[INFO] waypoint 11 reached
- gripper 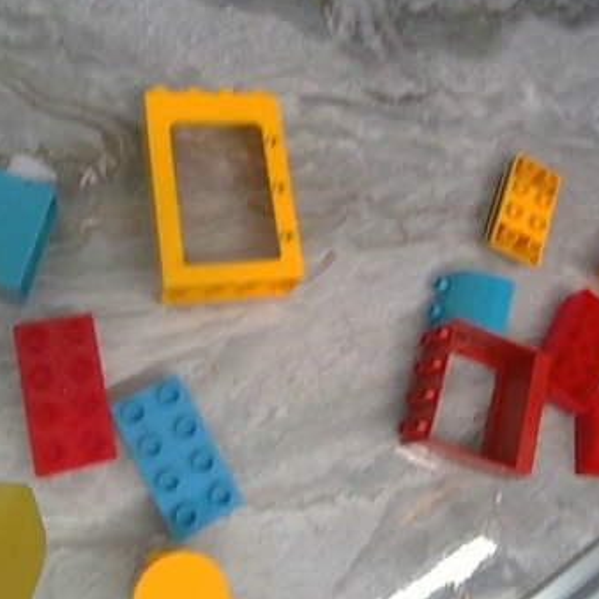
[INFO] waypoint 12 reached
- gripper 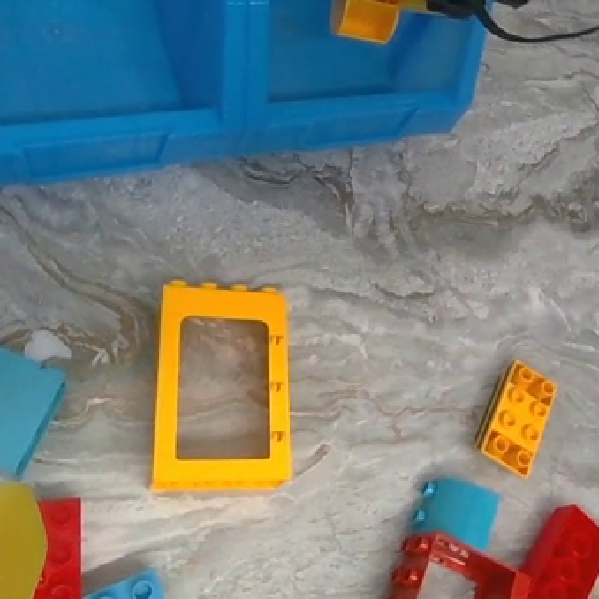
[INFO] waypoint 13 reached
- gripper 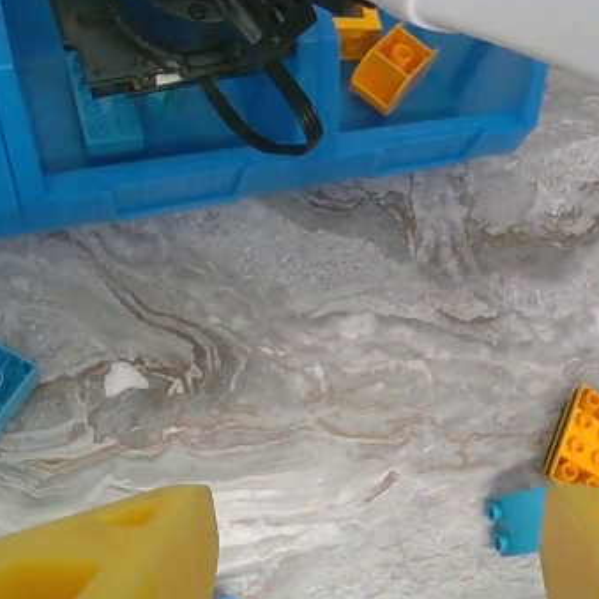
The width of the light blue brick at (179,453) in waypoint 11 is 3.1 centimeters.
